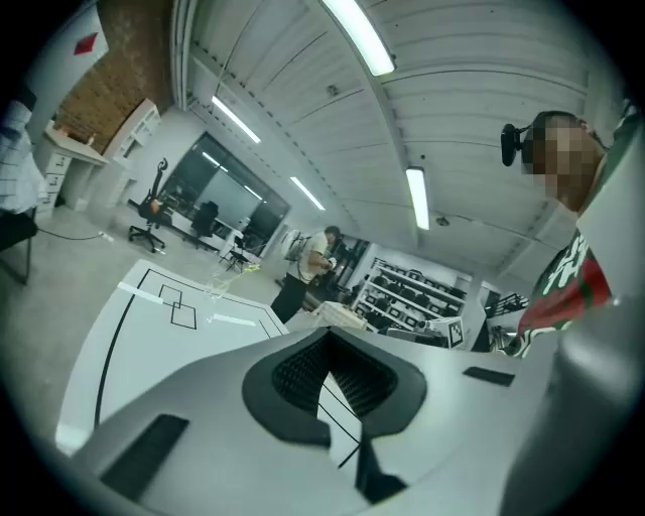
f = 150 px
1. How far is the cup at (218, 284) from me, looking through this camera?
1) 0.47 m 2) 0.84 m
1
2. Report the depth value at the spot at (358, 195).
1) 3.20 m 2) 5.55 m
1
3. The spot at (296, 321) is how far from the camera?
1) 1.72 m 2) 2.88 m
2
